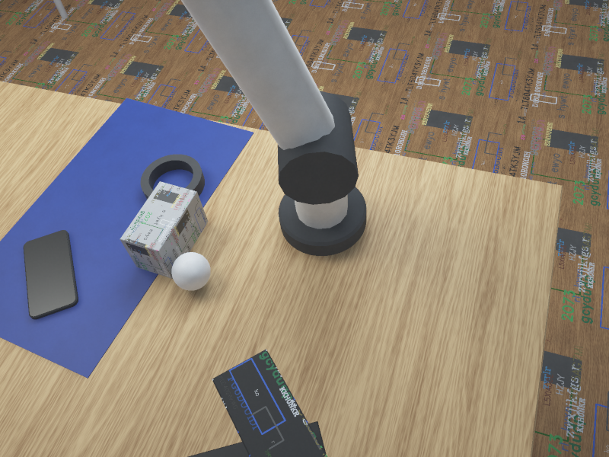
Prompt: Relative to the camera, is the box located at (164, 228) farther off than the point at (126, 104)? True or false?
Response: false

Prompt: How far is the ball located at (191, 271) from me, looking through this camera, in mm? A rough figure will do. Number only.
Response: 821

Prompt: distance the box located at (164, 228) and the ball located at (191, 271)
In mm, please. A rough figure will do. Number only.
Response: 75

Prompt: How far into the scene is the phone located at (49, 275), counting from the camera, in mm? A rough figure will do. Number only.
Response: 889

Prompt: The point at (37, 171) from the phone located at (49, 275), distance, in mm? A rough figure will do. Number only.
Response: 246

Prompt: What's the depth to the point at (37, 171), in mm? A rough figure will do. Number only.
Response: 1038

